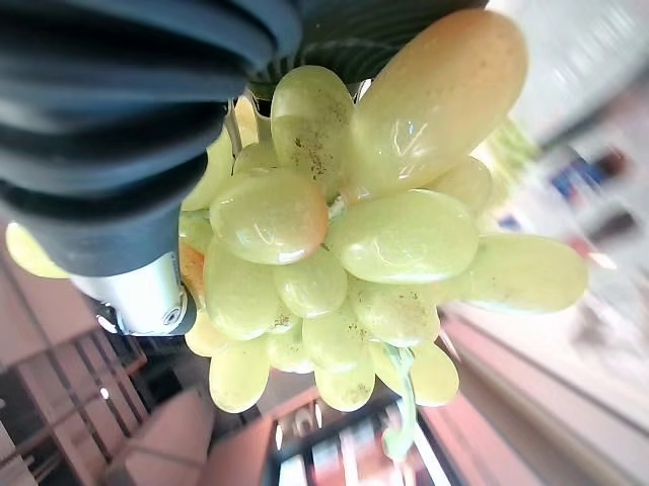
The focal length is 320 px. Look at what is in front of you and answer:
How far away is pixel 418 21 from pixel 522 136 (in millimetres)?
830

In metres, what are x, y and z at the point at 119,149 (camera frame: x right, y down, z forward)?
(-0.027, -0.016, 0.046)

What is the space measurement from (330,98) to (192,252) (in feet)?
0.20

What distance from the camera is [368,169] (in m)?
0.07

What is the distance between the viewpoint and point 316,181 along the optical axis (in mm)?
84

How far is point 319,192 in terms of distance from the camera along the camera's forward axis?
0.08m

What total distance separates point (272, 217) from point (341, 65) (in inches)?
1.69

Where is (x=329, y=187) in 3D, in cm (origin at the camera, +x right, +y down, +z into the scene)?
(0.6, -1.9, 8.4)

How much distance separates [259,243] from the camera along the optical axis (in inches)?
2.93

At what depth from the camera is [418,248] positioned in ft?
0.24

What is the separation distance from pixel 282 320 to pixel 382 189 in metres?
0.05

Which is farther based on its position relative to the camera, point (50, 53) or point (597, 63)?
point (597, 63)

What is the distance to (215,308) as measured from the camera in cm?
8.8

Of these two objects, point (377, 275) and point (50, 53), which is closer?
point (50, 53)

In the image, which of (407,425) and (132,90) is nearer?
(132,90)

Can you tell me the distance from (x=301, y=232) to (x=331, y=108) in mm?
32

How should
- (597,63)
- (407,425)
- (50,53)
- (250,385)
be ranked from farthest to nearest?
(597,63) → (407,425) → (250,385) → (50,53)

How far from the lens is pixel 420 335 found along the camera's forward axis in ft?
0.30

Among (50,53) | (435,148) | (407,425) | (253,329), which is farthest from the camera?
(407,425)

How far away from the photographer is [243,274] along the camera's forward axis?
87 millimetres

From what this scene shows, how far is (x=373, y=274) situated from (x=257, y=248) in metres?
0.03

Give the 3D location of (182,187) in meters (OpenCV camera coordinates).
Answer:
(-0.023, -0.013, 0.059)

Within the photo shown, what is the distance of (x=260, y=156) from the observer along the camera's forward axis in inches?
3.79
